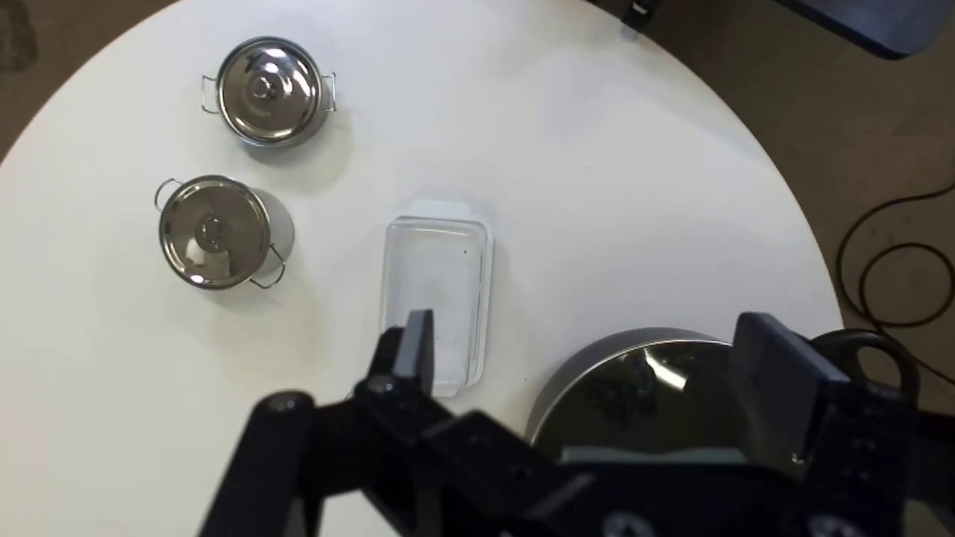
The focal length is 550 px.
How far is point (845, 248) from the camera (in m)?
1.25
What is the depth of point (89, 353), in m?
0.55
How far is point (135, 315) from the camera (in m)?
0.55
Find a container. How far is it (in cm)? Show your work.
Position in the image: (227, 230)
Edge pixels: (223, 176), (225, 287)
Apparent span = √((225 - 223)² + (287 - 176)²) = 111 px
True span ≈ 9.6 cm
Depth = focal length · true span / apparent span = 550 · 9.6 / 111 = 47.6 cm
